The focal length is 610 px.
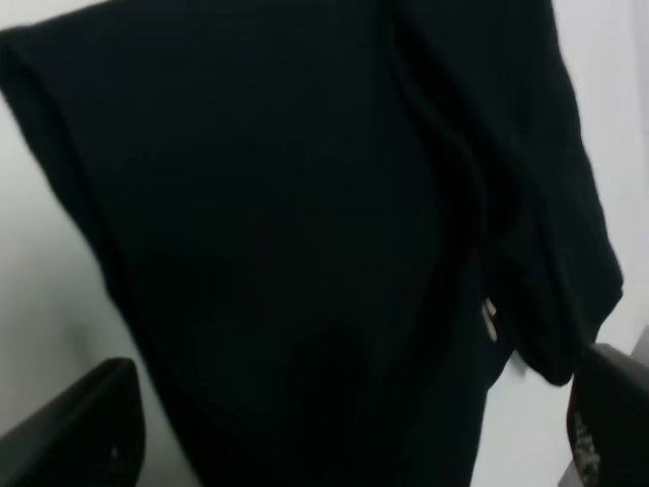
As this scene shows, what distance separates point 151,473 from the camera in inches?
6.77

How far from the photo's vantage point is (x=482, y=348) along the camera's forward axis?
0.291m

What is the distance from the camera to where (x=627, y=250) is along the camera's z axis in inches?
20.02

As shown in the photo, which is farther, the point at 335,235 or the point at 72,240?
the point at 335,235

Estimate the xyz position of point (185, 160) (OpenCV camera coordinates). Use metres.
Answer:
(-0.039, -0.022, 0.174)

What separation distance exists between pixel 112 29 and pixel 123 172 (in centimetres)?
3.7

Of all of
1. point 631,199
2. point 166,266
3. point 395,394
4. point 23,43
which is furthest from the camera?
point 631,199

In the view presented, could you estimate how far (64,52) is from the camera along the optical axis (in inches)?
5.91

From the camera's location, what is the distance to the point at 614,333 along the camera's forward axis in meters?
0.475

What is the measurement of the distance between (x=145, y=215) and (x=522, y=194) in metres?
0.178

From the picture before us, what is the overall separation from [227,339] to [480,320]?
141mm

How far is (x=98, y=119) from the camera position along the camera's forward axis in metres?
0.156

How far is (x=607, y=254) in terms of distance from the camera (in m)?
0.326

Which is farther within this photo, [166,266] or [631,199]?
[631,199]

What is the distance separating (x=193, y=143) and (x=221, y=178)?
0.044 ft

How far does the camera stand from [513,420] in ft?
1.123

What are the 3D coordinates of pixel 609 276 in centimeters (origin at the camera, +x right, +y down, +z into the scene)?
(15.0, 1.9, 32.7)

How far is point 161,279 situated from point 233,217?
0.029 metres

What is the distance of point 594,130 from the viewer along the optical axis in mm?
456

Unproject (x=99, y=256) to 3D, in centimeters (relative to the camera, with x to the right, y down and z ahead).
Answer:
(-5.9, 0.4, 16.2)

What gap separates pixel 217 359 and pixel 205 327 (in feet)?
0.035

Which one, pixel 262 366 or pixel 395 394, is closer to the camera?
pixel 262 366

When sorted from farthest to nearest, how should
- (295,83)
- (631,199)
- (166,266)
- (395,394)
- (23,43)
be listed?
(631,199), (395,394), (295,83), (166,266), (23,43)
